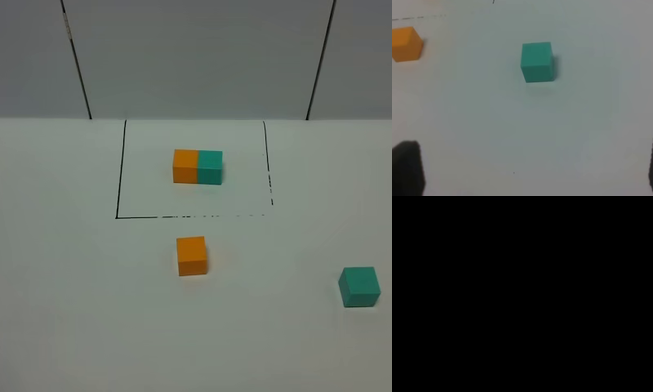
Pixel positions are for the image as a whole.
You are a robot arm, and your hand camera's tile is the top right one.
[request] The loose teal cube at 537,62 within 640mm of the fingers' ends?
[reply] Yes
